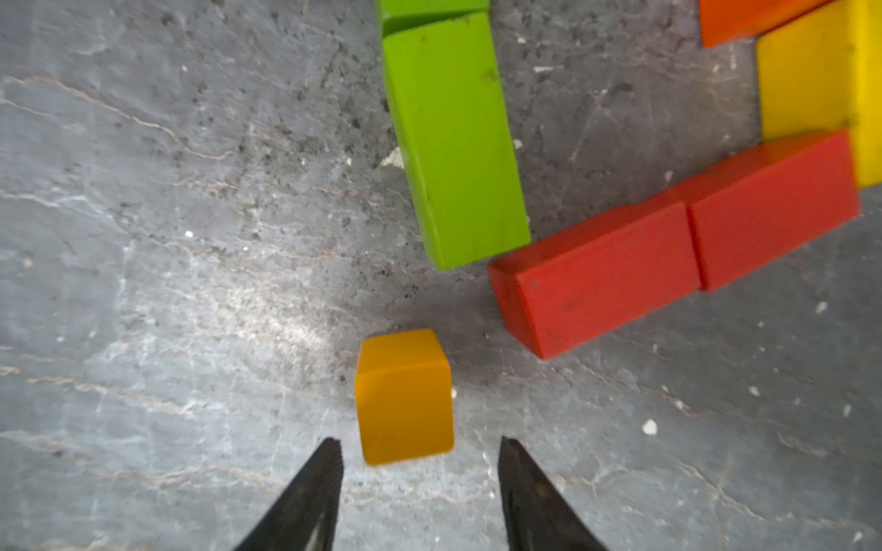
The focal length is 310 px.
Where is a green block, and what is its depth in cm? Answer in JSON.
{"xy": [439, 58], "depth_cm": 8.2}
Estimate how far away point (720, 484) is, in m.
0.156
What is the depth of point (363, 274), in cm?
11.8
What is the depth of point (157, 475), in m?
0.121
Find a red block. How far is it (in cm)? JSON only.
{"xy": [595, 276], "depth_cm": 9.8}
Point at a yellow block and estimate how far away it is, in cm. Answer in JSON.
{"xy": [402, 375], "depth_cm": 9.4}
